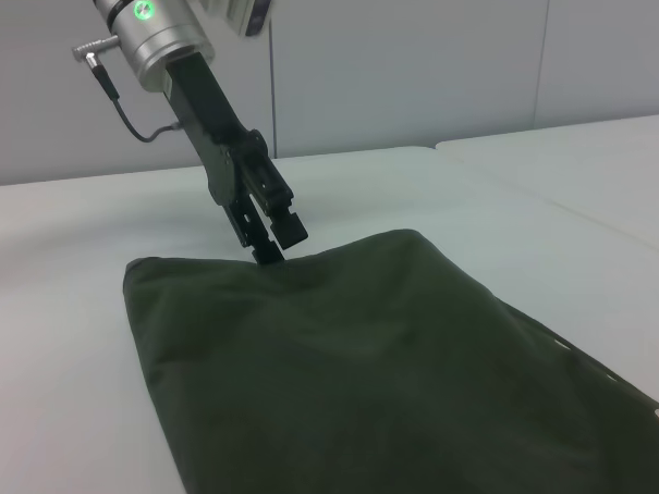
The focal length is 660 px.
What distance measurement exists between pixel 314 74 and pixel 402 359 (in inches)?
20.70

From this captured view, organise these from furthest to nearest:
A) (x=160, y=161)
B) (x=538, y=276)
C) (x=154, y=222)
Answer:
(x=160, y=161) > (x=154, y=222) > (x=538, y=276)

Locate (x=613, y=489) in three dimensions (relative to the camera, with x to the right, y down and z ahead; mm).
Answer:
(123, 105, 286)

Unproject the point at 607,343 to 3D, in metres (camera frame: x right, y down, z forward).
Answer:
(0.174, 0.061, 0.416)

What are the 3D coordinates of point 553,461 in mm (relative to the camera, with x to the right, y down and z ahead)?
(102, 98, 303)

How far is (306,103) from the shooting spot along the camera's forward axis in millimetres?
834

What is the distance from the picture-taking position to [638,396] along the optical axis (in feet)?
1.15

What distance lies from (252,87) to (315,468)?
1.926 feet

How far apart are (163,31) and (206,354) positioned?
0.787 feet

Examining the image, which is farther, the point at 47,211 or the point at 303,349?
the point at 47,211

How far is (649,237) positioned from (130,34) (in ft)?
1.50

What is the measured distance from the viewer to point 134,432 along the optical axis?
0.34 meters

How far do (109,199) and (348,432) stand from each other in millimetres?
457

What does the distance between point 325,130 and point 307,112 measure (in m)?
0.03

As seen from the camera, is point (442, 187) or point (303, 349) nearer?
point (303, 349)

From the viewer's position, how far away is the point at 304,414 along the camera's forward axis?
0.33 meters

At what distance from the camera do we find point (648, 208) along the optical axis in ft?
2.13

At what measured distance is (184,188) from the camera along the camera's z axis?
72.2cm

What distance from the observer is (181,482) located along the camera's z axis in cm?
31.0

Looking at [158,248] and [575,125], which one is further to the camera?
[575,125]

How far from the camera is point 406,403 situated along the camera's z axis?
342 millimetres

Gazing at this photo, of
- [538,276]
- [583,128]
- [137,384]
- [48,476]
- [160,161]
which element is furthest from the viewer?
[583,128]

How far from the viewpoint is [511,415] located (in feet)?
1.10
